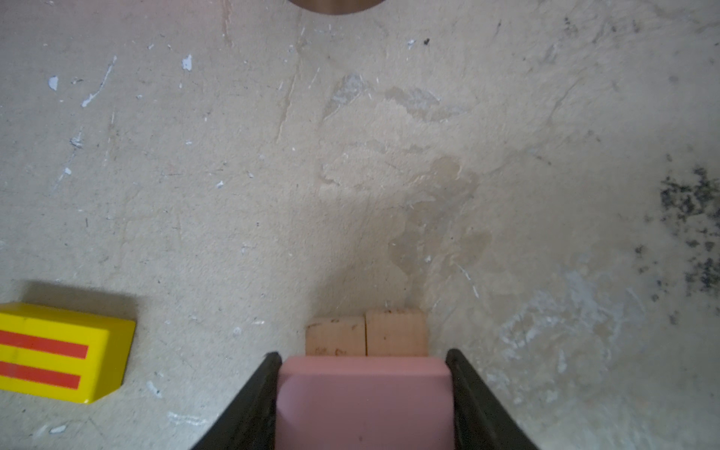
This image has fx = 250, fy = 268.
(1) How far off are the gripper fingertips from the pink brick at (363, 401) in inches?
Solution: 0.6 inches.
